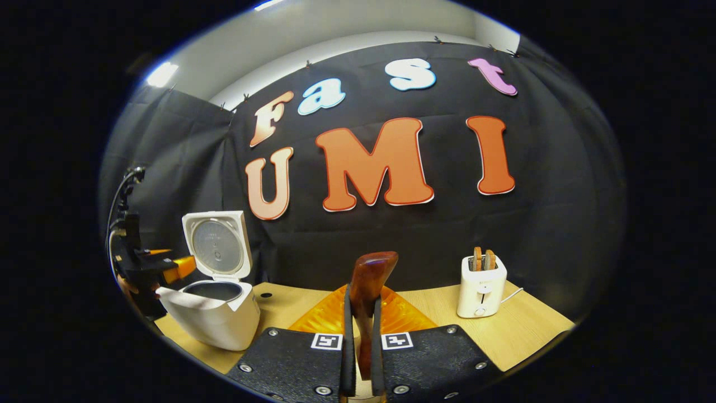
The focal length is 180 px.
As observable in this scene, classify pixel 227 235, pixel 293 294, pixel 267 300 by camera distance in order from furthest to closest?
1. pixel 293 294
2. pixel 267 300
3. pixel 227 235

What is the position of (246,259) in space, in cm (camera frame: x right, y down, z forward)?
(-32.3, 17.5, 42.0)

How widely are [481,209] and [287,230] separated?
0.702 metres

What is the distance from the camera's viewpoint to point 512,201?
1.432ft

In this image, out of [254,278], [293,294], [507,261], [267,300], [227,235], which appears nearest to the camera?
[227,235]

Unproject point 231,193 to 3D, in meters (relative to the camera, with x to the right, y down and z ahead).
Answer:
(-0.694, -0.076, 0.796)

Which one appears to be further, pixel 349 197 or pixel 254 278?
pixel 254 278

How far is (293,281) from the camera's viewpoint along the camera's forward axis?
702mm

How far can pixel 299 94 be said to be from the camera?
65.6cm

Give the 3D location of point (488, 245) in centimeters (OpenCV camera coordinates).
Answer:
(43.4, 15.2, 48.1)

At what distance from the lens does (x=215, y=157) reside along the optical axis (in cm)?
80.6

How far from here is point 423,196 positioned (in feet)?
1.667

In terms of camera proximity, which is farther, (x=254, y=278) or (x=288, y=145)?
(x=254, y=278)

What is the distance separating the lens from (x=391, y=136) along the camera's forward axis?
512 millimetres

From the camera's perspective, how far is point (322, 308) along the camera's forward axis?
0.312 ft

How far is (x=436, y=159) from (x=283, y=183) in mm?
548

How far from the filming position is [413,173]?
1.665 feet

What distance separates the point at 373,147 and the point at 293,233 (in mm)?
458

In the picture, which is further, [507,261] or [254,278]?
[254,278]

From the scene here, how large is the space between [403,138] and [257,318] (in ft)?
2.477

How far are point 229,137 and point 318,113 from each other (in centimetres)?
70.5

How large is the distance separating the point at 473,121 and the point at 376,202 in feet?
1.508

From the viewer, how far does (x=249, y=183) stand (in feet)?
2.327
